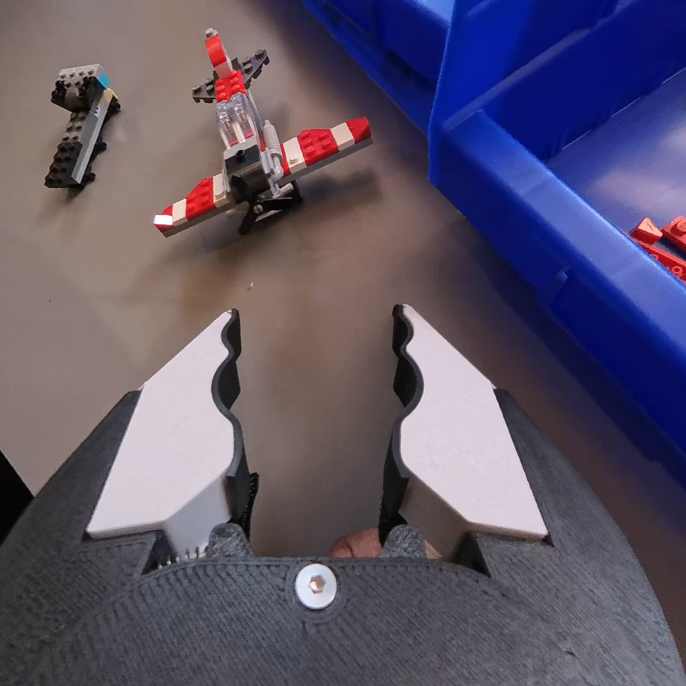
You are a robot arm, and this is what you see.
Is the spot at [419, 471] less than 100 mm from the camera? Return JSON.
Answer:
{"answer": true}
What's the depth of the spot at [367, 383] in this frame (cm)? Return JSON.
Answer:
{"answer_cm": 15.3}
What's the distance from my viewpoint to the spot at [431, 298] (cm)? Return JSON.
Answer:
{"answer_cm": 15.8}
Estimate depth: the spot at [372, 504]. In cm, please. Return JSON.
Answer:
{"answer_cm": 14.0}
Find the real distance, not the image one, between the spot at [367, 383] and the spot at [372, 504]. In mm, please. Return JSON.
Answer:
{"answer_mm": 49}
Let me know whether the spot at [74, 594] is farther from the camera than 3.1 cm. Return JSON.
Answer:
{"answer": true}
